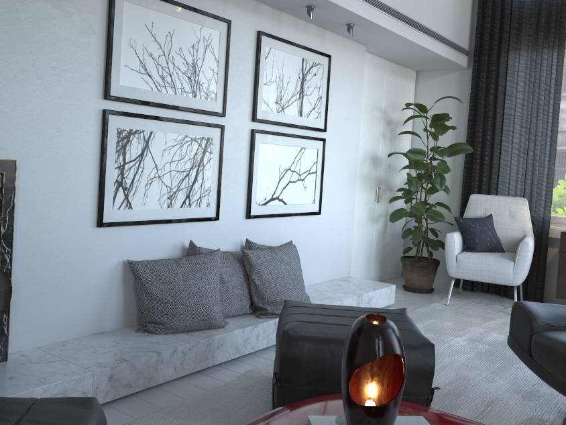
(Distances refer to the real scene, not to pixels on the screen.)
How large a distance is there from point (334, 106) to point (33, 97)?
2.29 m

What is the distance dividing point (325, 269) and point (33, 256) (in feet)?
7.52

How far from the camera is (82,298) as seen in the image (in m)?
2.61

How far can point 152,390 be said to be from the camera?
8.15 feet

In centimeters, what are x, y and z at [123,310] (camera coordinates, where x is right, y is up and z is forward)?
(-75, -46, 280)

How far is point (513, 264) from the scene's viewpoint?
4.25 meters

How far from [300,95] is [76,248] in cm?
181

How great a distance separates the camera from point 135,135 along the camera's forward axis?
107 inches

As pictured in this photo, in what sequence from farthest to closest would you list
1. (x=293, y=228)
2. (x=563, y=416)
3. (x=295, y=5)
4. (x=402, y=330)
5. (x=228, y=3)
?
1. (x=293, y=228)
2. (x=295, y=5)
3. (x=228, y=3)
4. (x=563, y=416)
5. (x=402, y=330)

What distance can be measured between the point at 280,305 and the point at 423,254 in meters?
2.59

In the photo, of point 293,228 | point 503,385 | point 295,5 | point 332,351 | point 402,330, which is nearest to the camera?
point 332,351

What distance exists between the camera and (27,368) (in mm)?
2211

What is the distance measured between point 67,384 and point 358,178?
10.1 ft

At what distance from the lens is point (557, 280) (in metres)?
4.34

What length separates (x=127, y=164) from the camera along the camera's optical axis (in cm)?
271

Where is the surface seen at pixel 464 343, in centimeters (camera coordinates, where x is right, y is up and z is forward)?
(104, -75, 348)

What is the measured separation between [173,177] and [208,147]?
0.30 m

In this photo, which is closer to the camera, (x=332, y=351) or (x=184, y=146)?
(x=332, y=351)

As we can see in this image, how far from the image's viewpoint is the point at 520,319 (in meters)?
2.53

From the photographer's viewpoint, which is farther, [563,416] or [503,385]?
[503,385]

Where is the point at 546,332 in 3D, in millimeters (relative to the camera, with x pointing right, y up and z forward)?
(1058, -480, 2436)

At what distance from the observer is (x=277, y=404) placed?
216 centimetres
